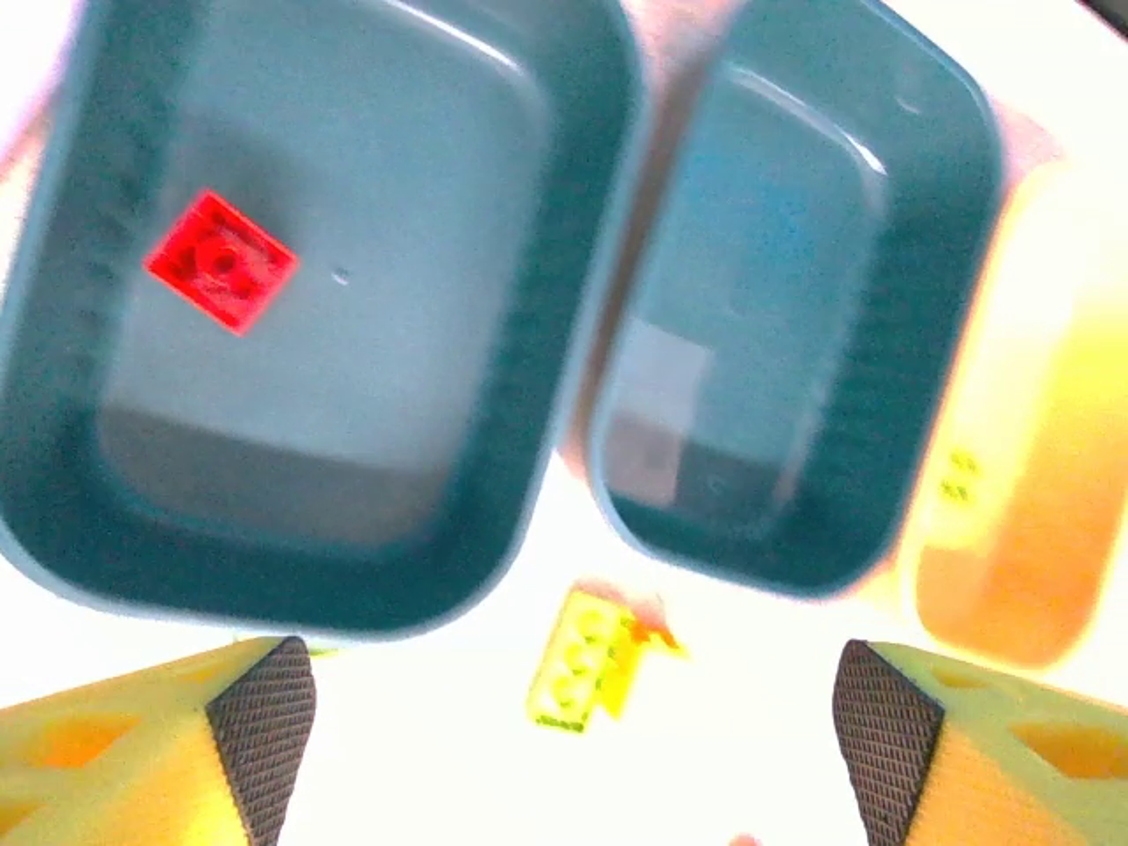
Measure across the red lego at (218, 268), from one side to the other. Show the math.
Physical span ≈ 3.2 cm
Edge pixels: (193, 302), (252, 223)
Apparent span = √((252 − 193)² + (302 − 223)²) = 99 px
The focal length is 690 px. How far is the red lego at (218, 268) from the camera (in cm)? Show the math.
Distance = focal length × physical span / apparent span = 690 × 3.2 / 99 = 22.3 cm
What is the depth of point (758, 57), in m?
0.307
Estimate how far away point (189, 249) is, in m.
0.214
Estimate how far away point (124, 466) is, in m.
0.244
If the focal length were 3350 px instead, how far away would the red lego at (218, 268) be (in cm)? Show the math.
Distance = focal length × physical span / apparent span = 3350 × 3.2 / 99 = 108.3 cm
